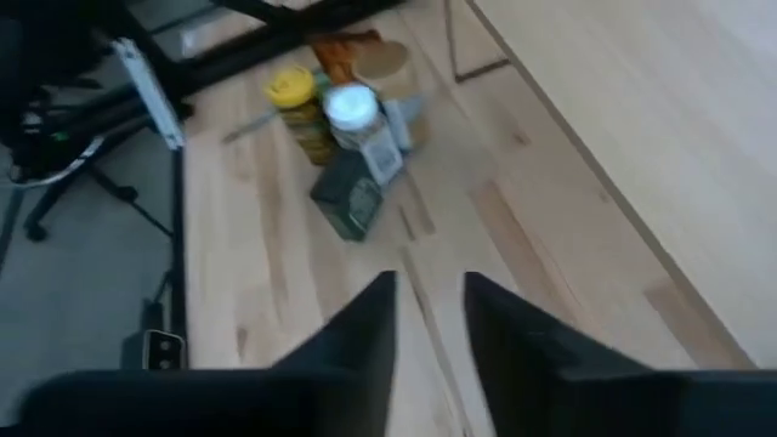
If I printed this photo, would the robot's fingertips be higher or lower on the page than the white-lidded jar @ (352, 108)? Lower
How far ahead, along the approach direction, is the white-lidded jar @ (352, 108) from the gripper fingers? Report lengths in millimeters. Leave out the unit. 266
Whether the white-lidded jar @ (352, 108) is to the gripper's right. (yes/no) No
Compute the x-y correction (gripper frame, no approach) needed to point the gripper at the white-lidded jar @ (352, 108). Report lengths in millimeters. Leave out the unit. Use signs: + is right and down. (-49, -26)
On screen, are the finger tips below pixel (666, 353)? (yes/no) No
